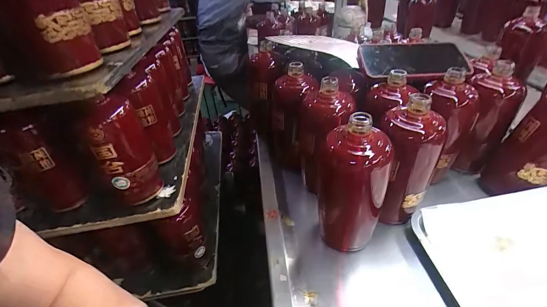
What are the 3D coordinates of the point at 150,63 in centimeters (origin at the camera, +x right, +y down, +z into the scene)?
(-23.5, -17.2, 53.3)

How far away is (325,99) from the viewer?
407mm

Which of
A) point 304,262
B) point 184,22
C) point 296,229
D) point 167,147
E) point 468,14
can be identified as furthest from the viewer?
point 184,22

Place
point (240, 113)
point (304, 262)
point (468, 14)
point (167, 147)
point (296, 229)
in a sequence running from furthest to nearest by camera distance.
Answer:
1. point (240, 113)
2. point (468, 14)
3. point (167, 147)
4. point (296, 229)
5. point (304, 262)

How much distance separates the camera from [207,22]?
4.587 ft

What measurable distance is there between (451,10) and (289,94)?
47.08 inches

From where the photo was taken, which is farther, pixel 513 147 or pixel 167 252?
pixel 167 252

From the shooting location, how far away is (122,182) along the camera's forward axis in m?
0.409

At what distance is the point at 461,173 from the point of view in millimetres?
507

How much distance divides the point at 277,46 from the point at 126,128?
0.360 m

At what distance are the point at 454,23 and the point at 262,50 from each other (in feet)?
4.031

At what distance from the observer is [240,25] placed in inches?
53.74

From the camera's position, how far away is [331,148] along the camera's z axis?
0.327 meters

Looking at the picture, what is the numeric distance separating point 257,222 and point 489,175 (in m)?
1.022

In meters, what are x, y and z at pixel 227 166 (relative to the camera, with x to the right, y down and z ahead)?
(-0.217, 0.061, 1.313)

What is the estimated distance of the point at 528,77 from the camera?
682 millimetres

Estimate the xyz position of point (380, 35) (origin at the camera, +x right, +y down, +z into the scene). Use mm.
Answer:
(267, -294, 694)

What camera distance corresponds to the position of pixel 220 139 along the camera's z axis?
97.5 centimetres

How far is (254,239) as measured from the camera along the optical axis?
53.52 inches

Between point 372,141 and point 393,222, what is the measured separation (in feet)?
0.570

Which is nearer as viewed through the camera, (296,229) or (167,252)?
(296,229)

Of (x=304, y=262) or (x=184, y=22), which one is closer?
(x=304, y=262)

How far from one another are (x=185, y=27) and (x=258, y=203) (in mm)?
1790
